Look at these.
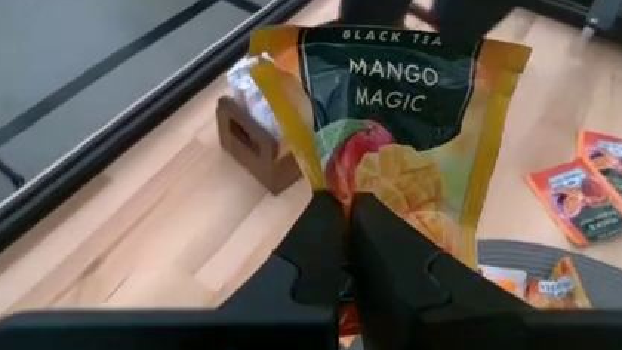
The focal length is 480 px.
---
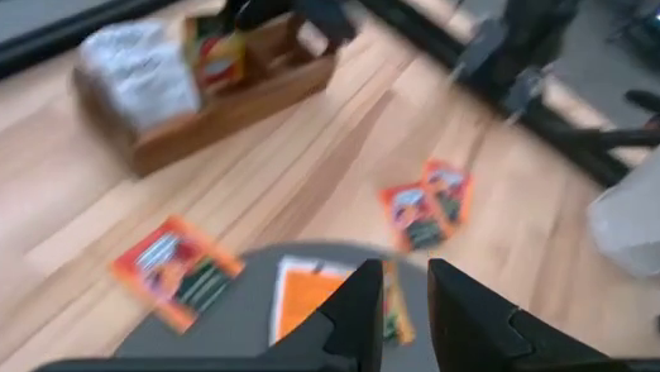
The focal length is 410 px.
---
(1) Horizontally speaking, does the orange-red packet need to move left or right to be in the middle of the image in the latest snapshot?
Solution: Right
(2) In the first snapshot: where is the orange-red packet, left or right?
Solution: Right
